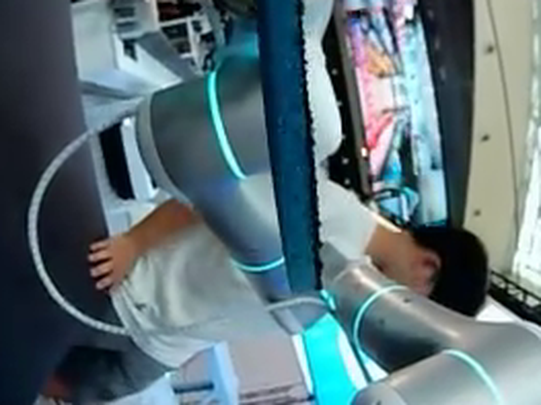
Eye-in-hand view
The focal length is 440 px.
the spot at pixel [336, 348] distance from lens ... 1.51 m.
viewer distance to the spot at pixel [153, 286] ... 0.84 m.
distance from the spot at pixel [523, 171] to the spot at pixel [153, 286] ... 5.81 m.
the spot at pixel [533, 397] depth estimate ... 0.27 m.
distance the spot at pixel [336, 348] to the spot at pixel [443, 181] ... 5.44 m.
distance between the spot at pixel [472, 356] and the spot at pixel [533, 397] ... 0.06 m.
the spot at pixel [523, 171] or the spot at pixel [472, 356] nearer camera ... The spot at pixel [472, 356].
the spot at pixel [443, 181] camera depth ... 6.31 m.
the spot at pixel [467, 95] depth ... 5.63 m.
